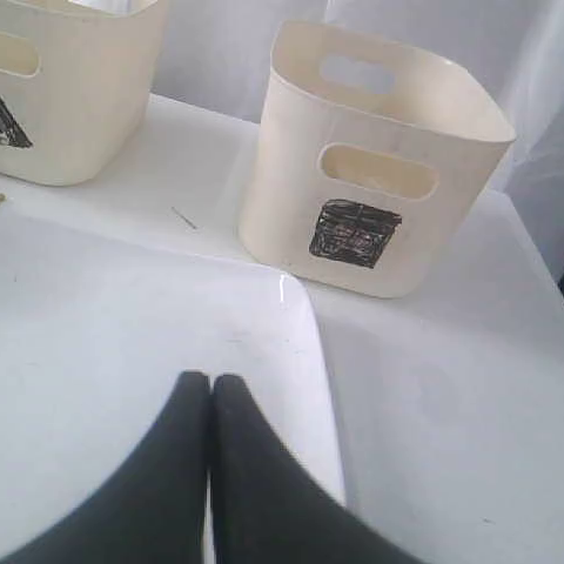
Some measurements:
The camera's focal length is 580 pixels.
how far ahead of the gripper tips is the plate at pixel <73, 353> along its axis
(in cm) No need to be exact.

Looks like 15 centimeters.

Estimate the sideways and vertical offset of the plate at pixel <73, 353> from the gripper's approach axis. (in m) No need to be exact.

The gripper should go 0.07 meters left and 0.07 meters down.

